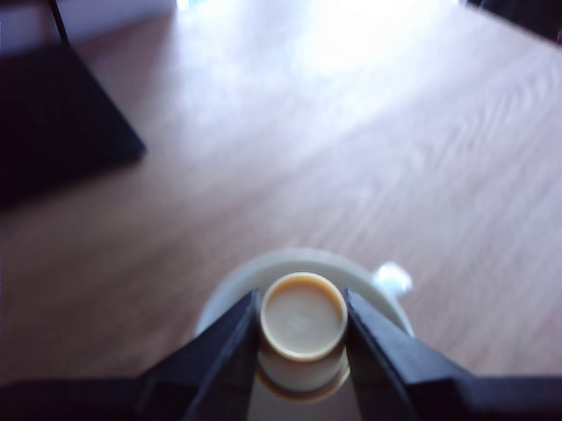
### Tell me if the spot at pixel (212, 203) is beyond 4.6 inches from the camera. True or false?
True.

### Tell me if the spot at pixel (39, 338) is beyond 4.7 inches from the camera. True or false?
True.

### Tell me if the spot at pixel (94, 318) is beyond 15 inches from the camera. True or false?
False.

